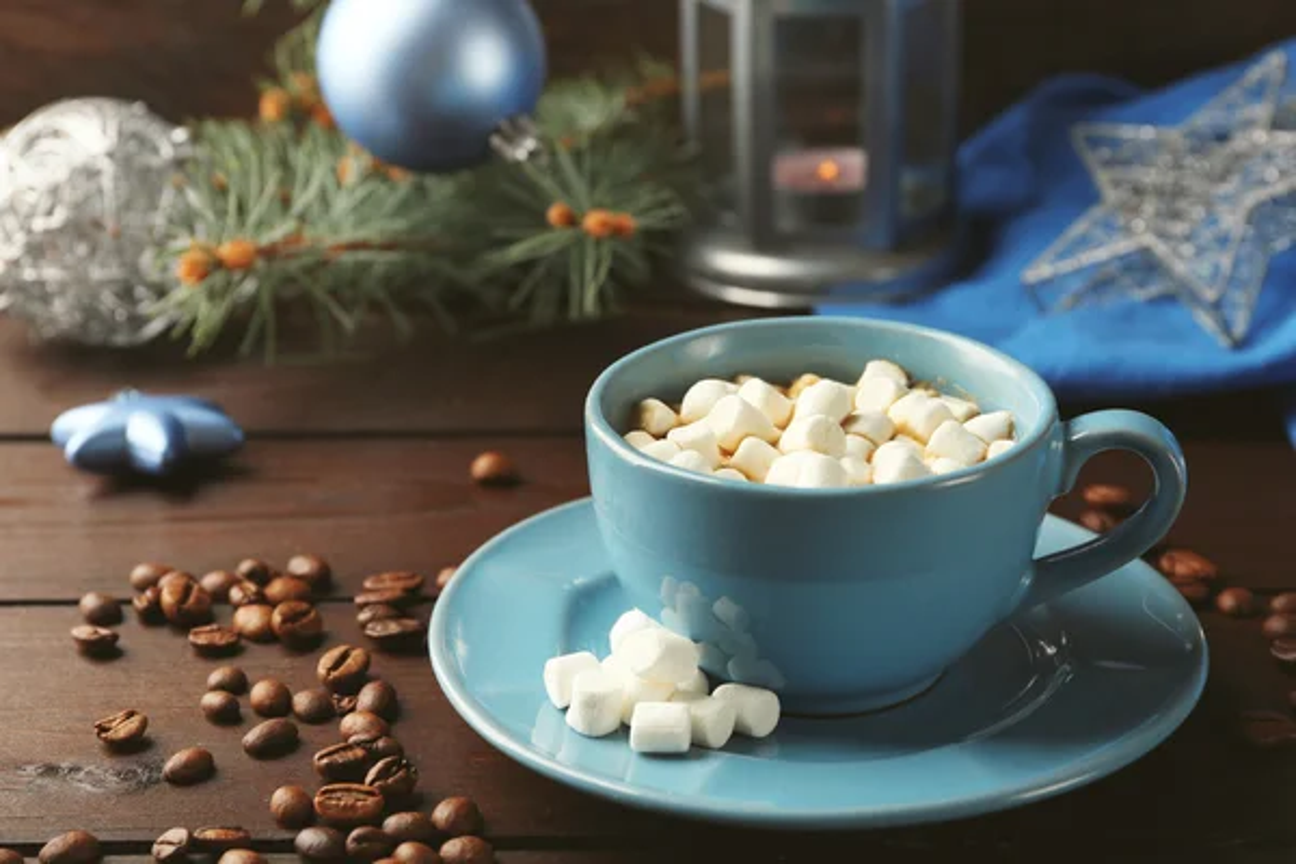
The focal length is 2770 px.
> What does the cup handle measure across?
2.5 centimeters, roughly.
> Set the gripper width for the blue ceramic cup at [867, 543]: how wide is it?
Something like 7.9 centimeters.
> What is the length of the blue saucer at its widest or tallest, whichever is longer?
Roughly 15.4 centimeters at its longest.
